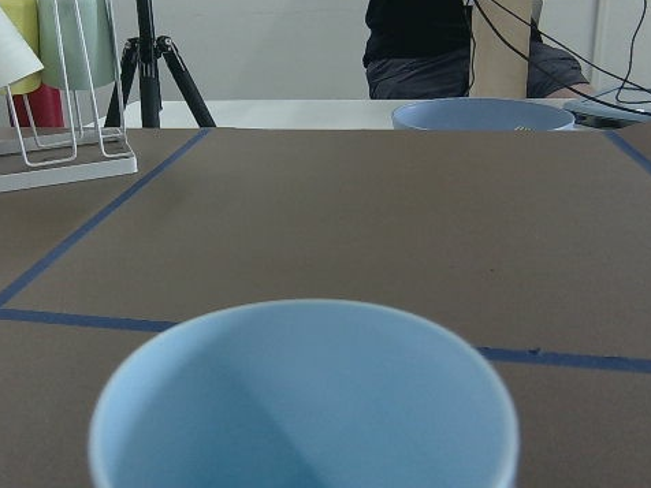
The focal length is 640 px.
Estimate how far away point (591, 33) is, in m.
2.266
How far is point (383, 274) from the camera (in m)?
0.353
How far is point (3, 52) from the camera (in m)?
0.493
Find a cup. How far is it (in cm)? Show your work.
Pixel: (74, 10)
Opposite edges: (39, 37), (110, 35)
Span in pixels = √((110 - 39)² + (37 - 35)²) = 71 px
True span ≈ 6.1 cm
Distance from the camera = focal length · true span / span in pixels = 640 · 6.1 / 71 = 55.0 cm
